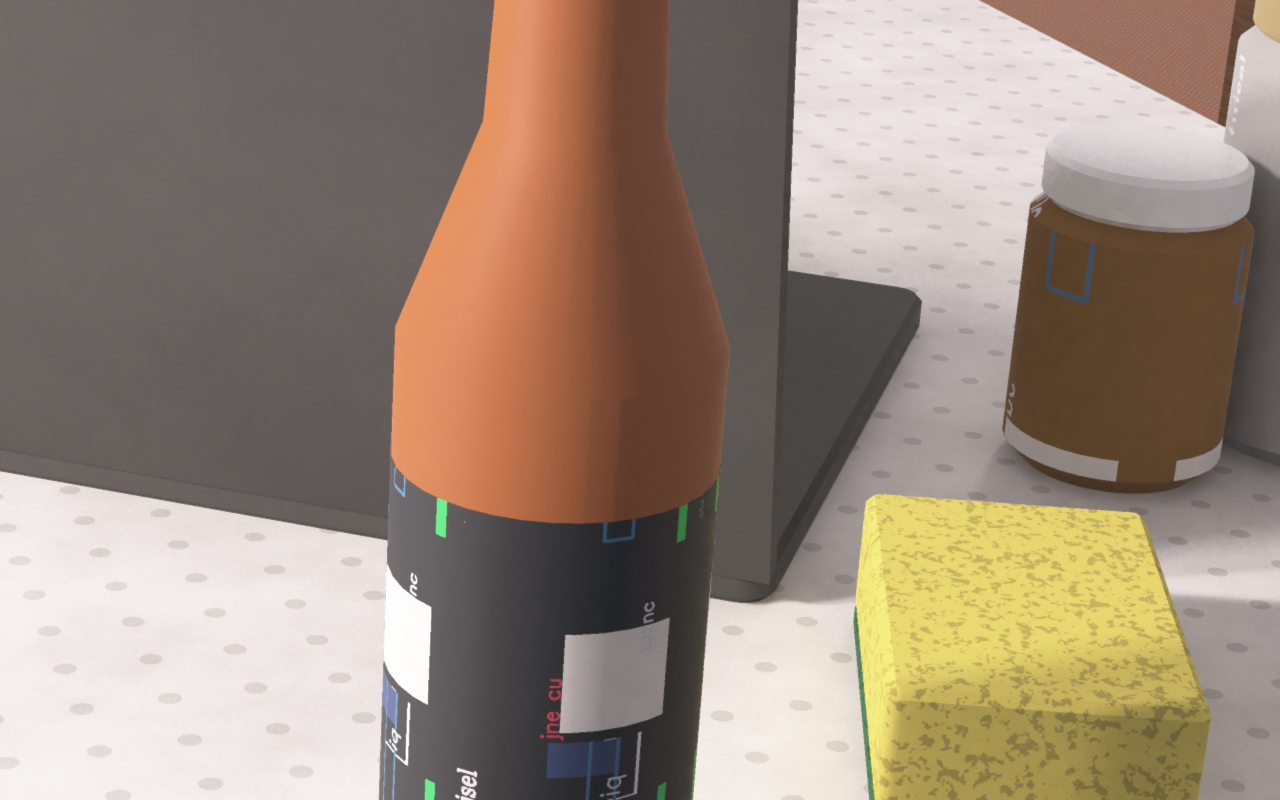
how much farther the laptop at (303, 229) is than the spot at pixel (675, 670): 18.6 cm.
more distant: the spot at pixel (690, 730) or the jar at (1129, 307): The jar at (1129, 307).
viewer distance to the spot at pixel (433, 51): 64.6 cm.
